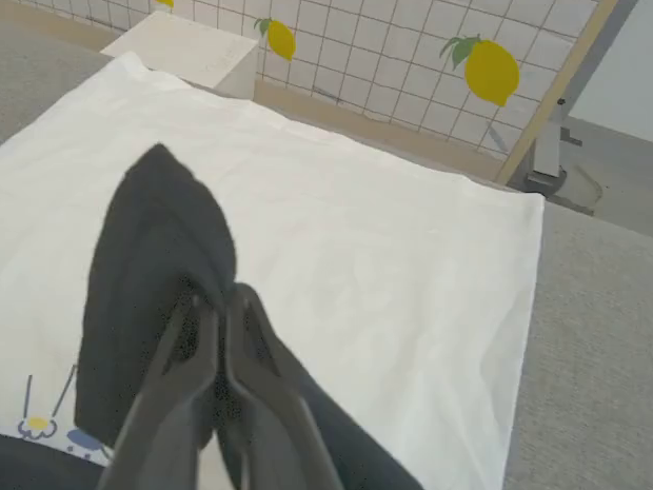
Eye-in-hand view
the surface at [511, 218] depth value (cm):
38.6
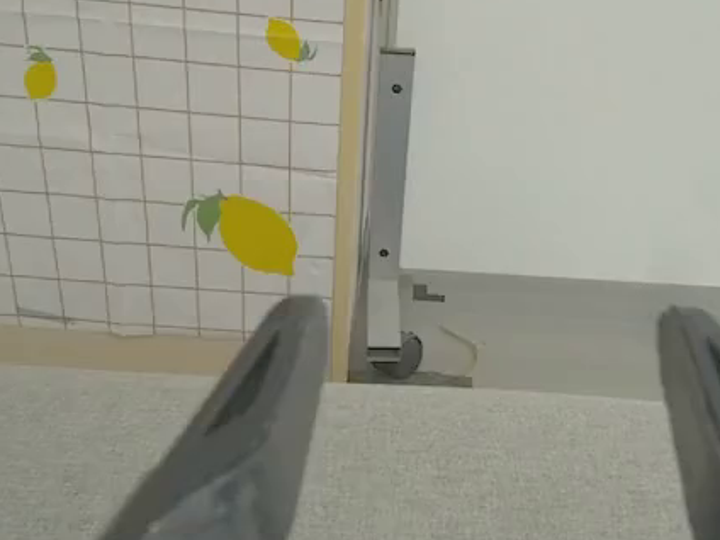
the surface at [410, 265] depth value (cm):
109.6
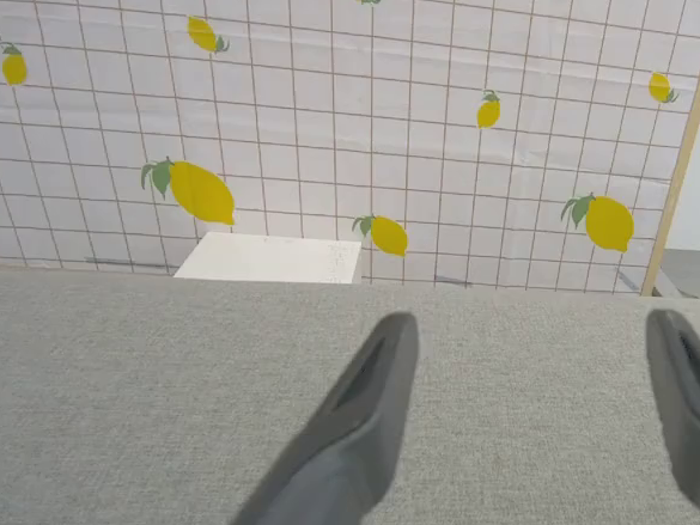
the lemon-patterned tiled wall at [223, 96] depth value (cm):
83.7
